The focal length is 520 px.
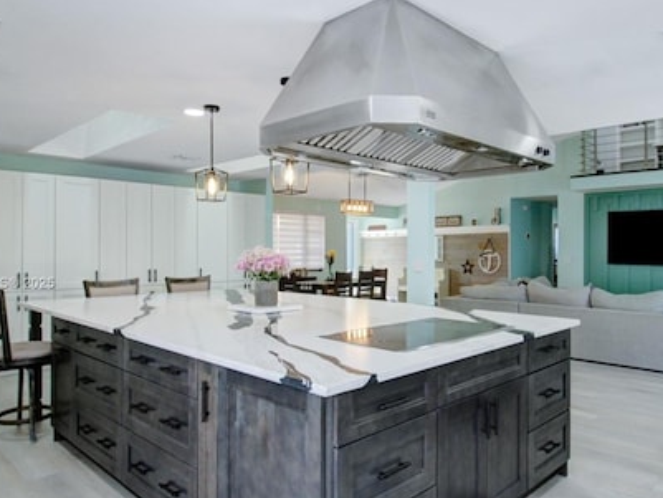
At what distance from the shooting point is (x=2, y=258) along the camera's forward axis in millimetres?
5705

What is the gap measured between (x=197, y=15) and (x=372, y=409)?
6.69ft

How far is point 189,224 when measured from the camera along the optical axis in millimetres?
7130

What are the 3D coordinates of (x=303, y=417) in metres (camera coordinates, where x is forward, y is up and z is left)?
(1.66, -0.54, 0.09)

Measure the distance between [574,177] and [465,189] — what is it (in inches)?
118

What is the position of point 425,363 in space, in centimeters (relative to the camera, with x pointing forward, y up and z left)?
(184, -41, -34)

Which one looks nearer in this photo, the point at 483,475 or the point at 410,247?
the point at 483,475

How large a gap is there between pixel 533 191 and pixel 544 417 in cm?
790

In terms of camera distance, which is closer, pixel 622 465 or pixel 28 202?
pixel 622 465

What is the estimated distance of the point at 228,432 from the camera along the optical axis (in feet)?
6.52

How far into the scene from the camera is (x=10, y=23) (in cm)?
280

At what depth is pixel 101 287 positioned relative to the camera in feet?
15.3

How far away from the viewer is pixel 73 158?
21.6 ft

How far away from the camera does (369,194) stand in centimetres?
1149

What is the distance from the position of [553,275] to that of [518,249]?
1.28 metres

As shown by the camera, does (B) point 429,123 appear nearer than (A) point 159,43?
Yes

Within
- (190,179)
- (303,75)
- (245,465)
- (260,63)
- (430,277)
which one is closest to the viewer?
(245,465)

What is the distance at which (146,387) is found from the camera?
2.53m

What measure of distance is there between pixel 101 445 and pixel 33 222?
12.4ft

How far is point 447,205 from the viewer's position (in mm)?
11603

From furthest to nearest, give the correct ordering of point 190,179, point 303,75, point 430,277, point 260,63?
point 190,179 → point 430,277 → point 260,63 → point 303,75

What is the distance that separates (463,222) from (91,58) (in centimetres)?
900

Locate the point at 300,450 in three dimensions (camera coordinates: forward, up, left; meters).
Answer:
(1.67, -0.65, 0.10)
